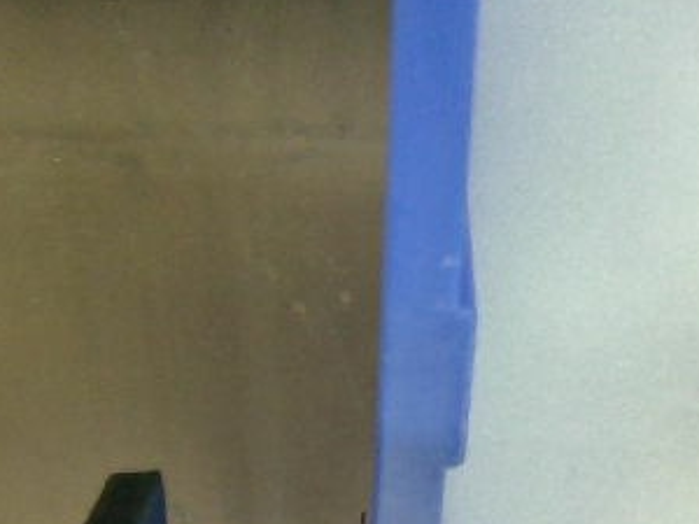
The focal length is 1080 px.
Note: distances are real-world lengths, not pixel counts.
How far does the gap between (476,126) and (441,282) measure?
4.89 inches

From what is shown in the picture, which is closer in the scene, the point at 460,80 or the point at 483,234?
the point at 460,80

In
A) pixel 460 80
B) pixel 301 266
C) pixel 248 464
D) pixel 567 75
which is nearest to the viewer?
pixel 460 80

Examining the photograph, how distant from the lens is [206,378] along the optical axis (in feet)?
1.088

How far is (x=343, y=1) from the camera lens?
277 mm

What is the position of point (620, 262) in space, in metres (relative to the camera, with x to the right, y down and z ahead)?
(0.076, 0.000, 0.303)

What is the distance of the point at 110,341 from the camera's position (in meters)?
0.328

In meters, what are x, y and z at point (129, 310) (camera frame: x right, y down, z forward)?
(-0.065, 0.014, 0.323)

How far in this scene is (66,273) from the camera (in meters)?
0.319

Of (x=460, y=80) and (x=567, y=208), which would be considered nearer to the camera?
(x=460, y=80)

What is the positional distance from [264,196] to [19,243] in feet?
0.242

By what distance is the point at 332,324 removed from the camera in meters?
0.320

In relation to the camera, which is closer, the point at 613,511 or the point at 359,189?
the point at 359,189

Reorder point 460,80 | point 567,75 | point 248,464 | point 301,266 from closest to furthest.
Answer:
point 460,80 < point 567,75 < point 301,266 < point 248,464

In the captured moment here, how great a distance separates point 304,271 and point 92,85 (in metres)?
0.079

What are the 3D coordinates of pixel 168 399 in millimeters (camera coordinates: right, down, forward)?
(-55, 42, 336)

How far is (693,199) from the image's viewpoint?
0.293 metres

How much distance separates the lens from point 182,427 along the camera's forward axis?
1.115 ft

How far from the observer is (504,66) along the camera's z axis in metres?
0.280

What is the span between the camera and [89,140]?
11.81 inches

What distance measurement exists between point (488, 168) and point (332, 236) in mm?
49

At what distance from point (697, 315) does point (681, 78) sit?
72 millimetres

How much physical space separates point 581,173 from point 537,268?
0.031 m
